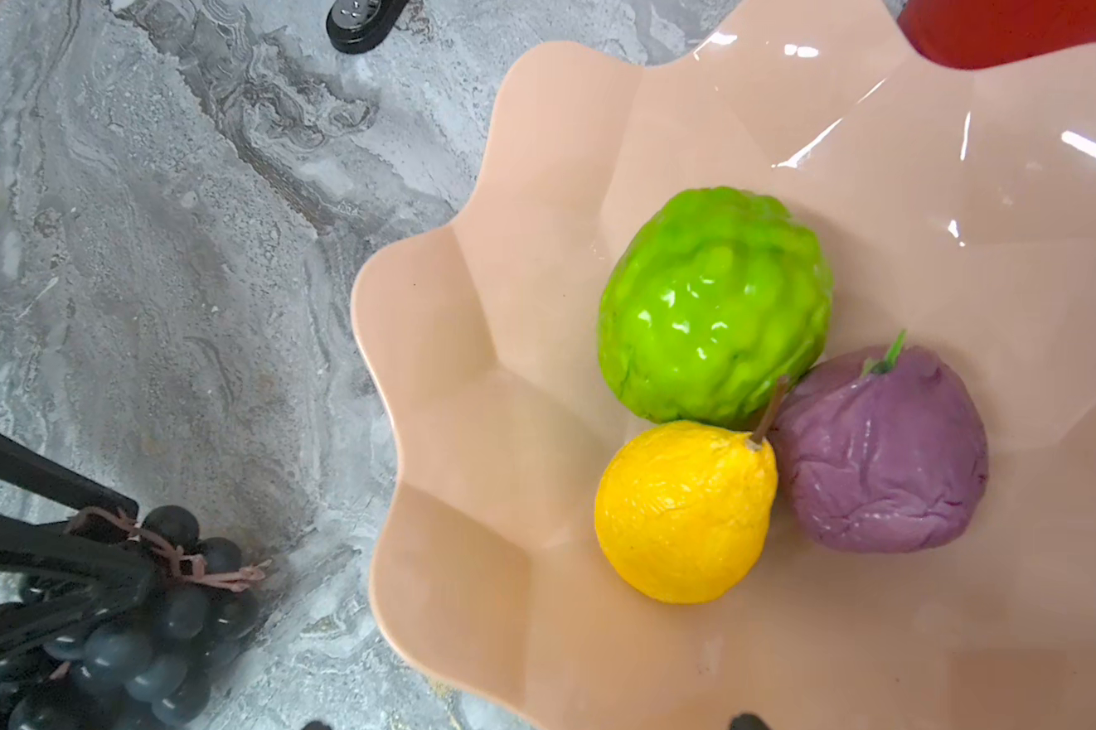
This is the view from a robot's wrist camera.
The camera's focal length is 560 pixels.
Suppose the purple fruit near column 880, row 444 moved straight down the image without any sideways drift. Would it end up in the left half of the frame?
Answer: no
To push the purple fruit near column 880, row 444 closer to the yellow fruit near column 687, row 489, which way in the camera image should the gripper shove it, left or right?
Answer: left
